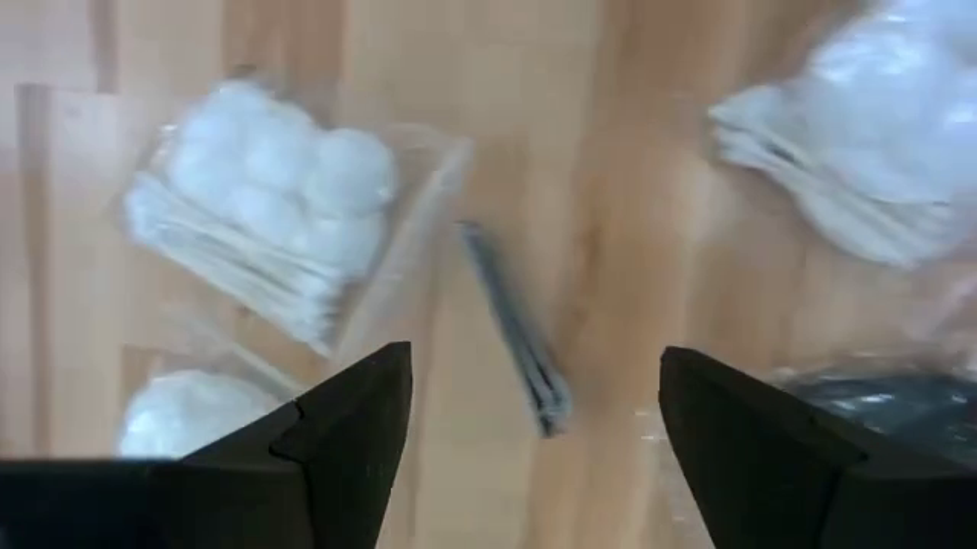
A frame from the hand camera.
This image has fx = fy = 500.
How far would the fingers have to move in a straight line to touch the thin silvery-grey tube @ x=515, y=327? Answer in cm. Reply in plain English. 5.9 cm.
